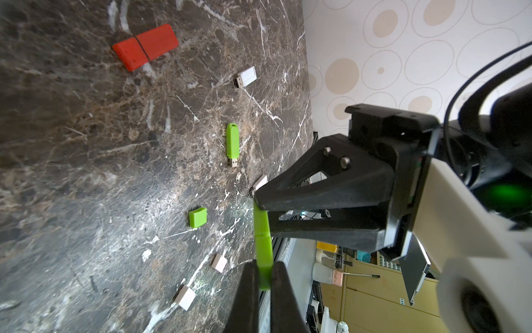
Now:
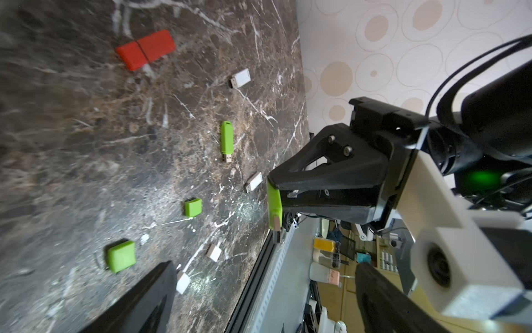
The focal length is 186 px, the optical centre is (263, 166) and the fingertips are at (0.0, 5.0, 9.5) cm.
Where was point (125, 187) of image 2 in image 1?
[124, 200]
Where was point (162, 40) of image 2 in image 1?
[163, 36]
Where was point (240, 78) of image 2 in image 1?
[246, 76]
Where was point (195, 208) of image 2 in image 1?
[200, 218]
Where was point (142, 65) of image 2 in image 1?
[141, 63]
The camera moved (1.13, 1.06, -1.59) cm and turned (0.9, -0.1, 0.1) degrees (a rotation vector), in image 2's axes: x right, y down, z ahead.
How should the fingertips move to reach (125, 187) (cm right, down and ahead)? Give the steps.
Same point in image 1: (124, 200)
Lens distortion: small
Without the rotation = (124, 200) rotated by (-0.9, 0.1, -0.1) degrees = (124, 203)
Parallax in y = 203 − 187 = 16 px
Pixels from centre = 203 − 166 = 37 px
Depth = (focal length × move down − pixels from centre × move ahead) ÷ parallax = (186 × 1.06 − 37 × (-1.59)) ÷ 16 = (197.16 − (-58.83)) ÷ 16 = 255.99 ÷ 16 = 16.0 cm
Right of the camera = (x − centre x) × depth ÷ focal length = (125 − 263) × 16.0 ÷ 186 = -11.9 cm
Down from the camera = (y − centre y) × depth ÷ focal length = (187 − 166) × 16.0 ÷ 186 = 1.8 cm
Offset = (right, down, depth) − fingertips = (-11.9, 1.8, 16.0) − (0.0, 5.0, 9.5) = (-11.9, -3.2, 6.5) cm
Between the fingers? no
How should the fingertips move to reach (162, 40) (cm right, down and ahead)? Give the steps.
Same point in image 1: (163, 36)
Lens distortion: small
Without the rotation = (163, 36) rotated by (-0.9, 0.1, -0.1) degrees = (164, 41)
Parallax in x = 164 − 162 = 2 px, too small to triangulate
Depth by eye ≈ 17.6 cm
Right of the camera ≈ -9.6 cm
Down from the camera ≈ -11.2 cm
Offset = (right, down, depth) − fingertips = (-9.6, -11.2, 17.6) − (0.0, 5.0, 9.5) = (-9.6, -16.2, 8.1) cm
Between the fingers? no
